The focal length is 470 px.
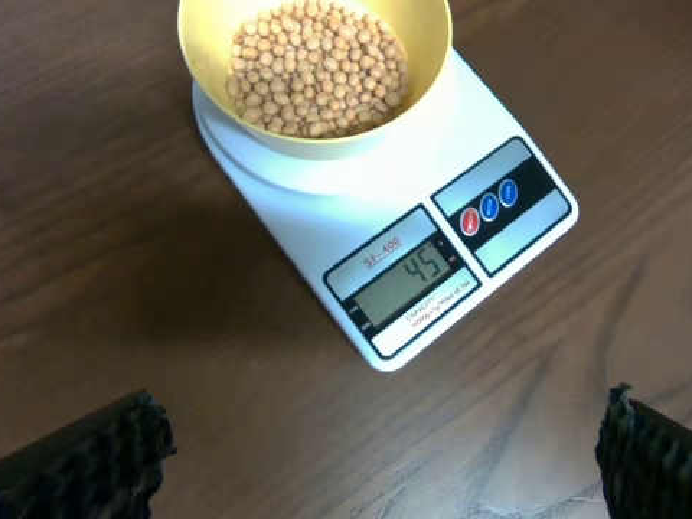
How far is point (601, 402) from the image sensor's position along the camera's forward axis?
9.72 inches

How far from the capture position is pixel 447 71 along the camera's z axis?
26.9cm

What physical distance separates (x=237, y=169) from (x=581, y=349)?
0.704 feet

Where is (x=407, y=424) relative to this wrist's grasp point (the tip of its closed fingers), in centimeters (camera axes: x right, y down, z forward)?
(2.4, 5.3, 14.8)

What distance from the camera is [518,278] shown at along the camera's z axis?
263 mm

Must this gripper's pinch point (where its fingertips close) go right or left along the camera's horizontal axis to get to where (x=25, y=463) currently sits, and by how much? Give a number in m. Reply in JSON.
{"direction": "left", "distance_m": 0.052}

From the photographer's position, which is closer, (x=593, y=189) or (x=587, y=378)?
(x=587, y=378)

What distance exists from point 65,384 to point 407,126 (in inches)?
8.47

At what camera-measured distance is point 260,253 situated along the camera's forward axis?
0.867ft

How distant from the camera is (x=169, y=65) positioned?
292mm

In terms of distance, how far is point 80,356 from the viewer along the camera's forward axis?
0.249m

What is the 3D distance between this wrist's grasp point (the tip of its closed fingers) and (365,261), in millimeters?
149

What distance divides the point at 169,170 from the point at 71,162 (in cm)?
5.3

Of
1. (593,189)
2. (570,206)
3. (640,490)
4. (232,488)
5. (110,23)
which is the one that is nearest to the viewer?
(640,490)

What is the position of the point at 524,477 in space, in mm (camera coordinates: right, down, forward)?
(94, 115, 237)

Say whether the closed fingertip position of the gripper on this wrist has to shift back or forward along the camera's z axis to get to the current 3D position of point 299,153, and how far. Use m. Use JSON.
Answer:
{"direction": "forward", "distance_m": 0.115}

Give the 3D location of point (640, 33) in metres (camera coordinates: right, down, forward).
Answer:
(0.207, -0.159, 0.309)

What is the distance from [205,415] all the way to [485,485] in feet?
0.485

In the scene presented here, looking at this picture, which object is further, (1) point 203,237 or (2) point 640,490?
(1) point 203,237

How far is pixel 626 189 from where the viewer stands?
0.279 m

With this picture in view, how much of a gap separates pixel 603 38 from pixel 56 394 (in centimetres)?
39.4

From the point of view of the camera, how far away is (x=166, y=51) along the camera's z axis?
11.59 inches

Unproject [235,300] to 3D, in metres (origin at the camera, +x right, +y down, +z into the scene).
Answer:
(-0.058, 0.022, 0.258)

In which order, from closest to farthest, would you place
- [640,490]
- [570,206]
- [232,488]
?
[640,490] → [232,488] → [570,206]

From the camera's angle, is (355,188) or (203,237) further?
(203,237)

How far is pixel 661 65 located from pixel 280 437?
0.342 meters

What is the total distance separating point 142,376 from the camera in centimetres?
24.7
